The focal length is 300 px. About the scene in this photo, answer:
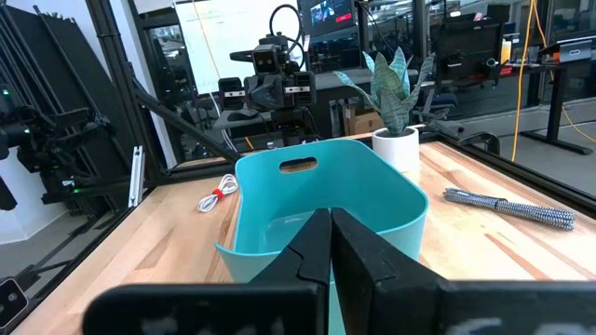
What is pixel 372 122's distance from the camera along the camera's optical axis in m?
2.296

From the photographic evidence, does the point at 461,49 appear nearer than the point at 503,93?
Yes

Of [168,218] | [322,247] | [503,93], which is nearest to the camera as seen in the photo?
[322,247]

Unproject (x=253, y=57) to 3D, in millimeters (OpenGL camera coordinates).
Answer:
(-91, 204, -552)

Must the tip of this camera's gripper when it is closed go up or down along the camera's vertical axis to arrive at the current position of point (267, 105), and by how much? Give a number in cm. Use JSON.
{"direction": "up", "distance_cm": 13.2}

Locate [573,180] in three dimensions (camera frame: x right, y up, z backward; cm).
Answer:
(194.1, -8.7, -214.4)

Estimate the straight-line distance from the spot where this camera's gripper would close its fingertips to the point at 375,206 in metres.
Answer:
0.295

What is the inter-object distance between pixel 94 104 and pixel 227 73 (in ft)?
3.979

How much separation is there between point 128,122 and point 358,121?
182.5 cm

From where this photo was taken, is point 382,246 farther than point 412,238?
No

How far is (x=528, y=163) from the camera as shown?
251.7cm

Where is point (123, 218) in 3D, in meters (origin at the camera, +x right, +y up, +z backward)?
(-0.364, -0.102, -0.604)

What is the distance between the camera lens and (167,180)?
0.757 metres

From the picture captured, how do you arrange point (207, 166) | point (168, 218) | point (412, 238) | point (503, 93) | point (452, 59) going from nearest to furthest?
1. point (412, 238)
2. point (168, 218)
3. point (207, 166)
4. point (452, 59)
5. point (503, 93)

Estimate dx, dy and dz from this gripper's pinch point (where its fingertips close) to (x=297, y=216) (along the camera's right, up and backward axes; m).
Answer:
(-0.020, -0.060, -0.378)

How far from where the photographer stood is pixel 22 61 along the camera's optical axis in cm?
221.0

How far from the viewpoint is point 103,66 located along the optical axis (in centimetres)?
289.9

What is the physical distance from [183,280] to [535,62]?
3110mm

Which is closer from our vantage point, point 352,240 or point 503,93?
point 352,240

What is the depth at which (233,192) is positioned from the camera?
639 millimetres

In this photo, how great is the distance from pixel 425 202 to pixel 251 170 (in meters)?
0.277

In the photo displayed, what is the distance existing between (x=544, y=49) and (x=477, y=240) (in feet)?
9.387

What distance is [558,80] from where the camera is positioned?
9.075ft

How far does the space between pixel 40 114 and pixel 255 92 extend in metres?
0.548

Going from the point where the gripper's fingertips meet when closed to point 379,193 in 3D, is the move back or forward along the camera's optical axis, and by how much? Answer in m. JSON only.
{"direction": "forward", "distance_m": 0.262}

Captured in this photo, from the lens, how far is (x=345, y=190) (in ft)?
1.505

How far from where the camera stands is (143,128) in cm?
71.0
